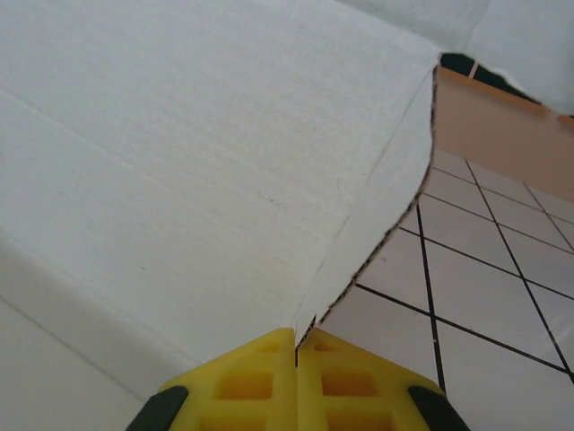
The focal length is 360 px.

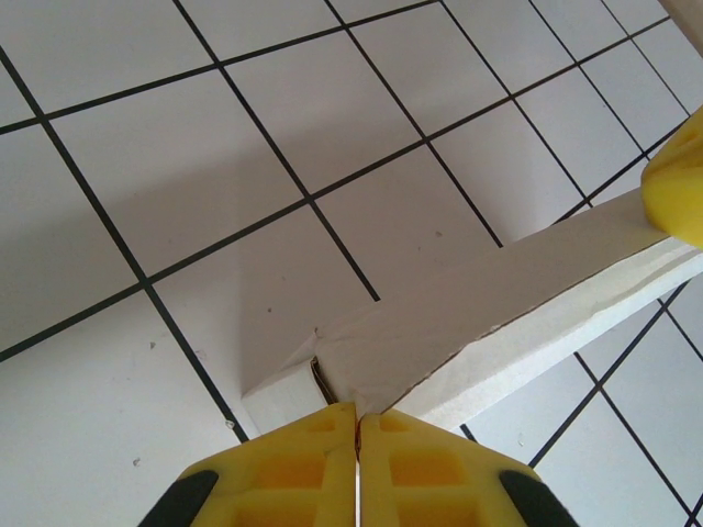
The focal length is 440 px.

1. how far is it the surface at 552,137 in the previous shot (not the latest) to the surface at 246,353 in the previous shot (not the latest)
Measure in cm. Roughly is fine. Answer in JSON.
{"estimate_cm": 62}
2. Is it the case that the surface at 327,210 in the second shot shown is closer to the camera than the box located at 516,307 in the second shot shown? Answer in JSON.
{"estimate": false}
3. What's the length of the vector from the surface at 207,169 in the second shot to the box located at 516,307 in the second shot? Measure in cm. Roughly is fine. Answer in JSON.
{"estimate_cm": 19}
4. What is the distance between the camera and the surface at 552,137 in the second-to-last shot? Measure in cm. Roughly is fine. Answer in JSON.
{"estimate_cm": 52}
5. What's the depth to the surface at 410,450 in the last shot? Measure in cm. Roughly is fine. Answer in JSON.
{"estimate_cm": 7}
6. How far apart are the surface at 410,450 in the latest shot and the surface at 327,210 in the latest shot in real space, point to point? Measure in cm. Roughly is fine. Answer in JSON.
{"estimate_cm": 20}
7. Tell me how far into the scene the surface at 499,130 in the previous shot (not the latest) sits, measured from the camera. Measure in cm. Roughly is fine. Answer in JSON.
{"estimate_cm": 54}
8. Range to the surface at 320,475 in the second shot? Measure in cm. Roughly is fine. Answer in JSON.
{"estimate_cm": 7}
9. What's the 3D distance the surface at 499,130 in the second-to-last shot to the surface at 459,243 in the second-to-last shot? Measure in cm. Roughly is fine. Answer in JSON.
{"estimate_cm": 30}
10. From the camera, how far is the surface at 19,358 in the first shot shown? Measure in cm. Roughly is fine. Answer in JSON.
{"estimate_cm": 14}
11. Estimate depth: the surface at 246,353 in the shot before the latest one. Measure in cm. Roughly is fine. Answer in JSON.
{"estimate_cm": 8}
